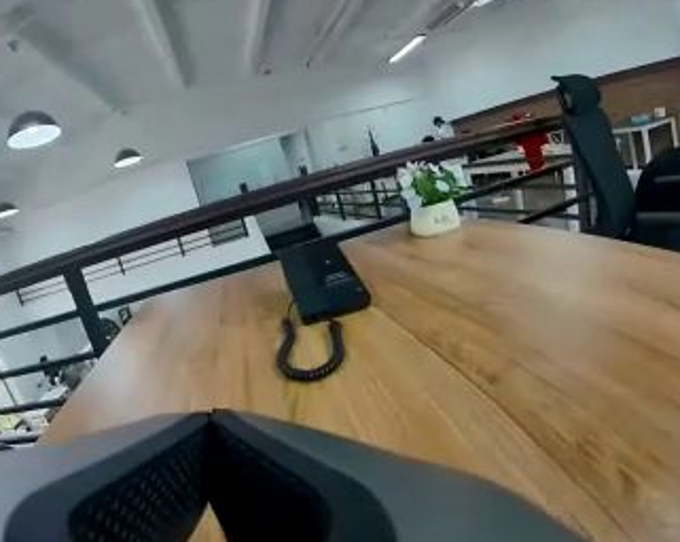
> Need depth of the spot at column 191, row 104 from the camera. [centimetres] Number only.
528
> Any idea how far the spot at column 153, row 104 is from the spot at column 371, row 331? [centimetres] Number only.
646
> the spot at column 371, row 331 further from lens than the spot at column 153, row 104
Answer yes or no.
No.
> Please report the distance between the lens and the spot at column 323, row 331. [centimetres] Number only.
51
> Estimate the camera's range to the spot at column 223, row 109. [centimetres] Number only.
560
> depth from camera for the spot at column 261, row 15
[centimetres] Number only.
380
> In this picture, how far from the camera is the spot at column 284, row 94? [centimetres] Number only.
602
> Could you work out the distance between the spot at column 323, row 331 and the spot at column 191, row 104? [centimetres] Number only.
641
